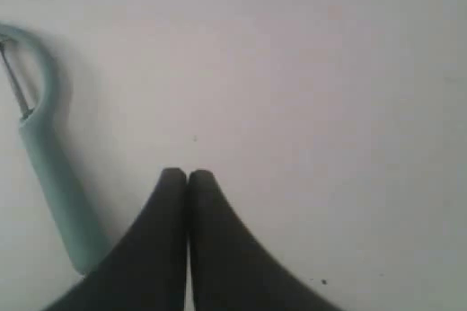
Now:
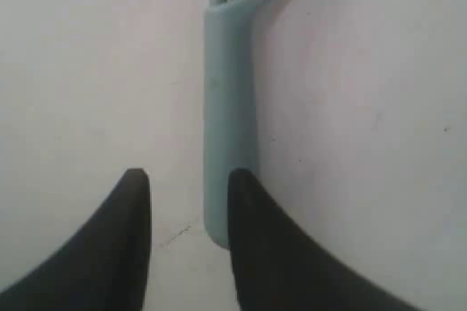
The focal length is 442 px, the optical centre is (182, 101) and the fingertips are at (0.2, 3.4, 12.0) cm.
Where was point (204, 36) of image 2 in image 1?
[24, 143]
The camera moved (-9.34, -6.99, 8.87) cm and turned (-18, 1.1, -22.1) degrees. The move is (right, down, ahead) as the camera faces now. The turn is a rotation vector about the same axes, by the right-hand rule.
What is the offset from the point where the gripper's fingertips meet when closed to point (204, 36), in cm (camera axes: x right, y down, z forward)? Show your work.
Same point in image 1: (24, 143)
Lens distortion: small
Without the rotation = (24, 143) rotated by (18, -1.1, 22.1) degrees = (31, -63)
Parallax in x = 31 - 204 = -173 px
Pixels from centre = 31 - 182 = -151 px
Depth = (focal length · move right - pixels from centre · move ahead) / parallax = (442 · (-9.34) - (-151) · 8.87) / (-173) = (-4128.28 - (-1339.37)) / (-173) = -2788.91 / (-173) = 16.1 cm
Right of the camera = (x - centre x) · depth / focal length = (204 - 182) · 16.1 / 442 = 0.8 cm
Down from the camera = (y - centre y) · depth / focal length = (36 - 101) · 16.1 / 442 = -2.4 cm
From the fingertips = (right, down, depth) - fingertips = (0.8, -2.4, 16.1) - (0.2, 3.4, 12.0) = (0.6, -5.8, 4.1) cm
Would closing now pinch that exact spot? no
